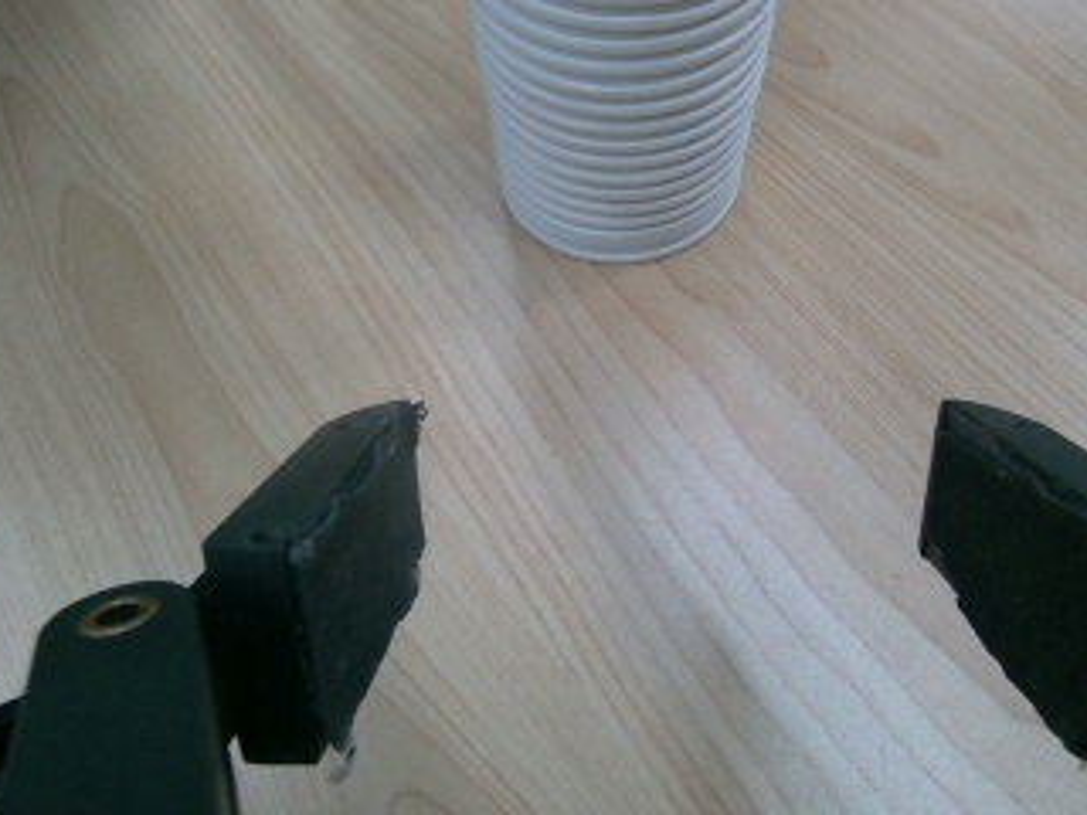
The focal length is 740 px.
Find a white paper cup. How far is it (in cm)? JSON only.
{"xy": [623, 76], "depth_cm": 15.2}
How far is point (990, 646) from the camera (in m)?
0.086
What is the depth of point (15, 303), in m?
0.205
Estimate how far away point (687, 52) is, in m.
0.150
